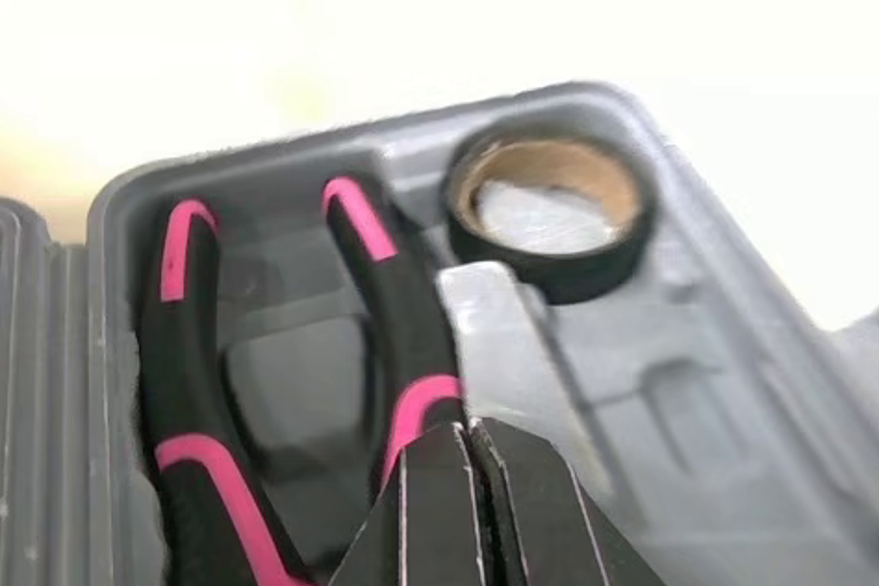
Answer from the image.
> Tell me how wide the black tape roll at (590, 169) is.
Close to 1.6 in.
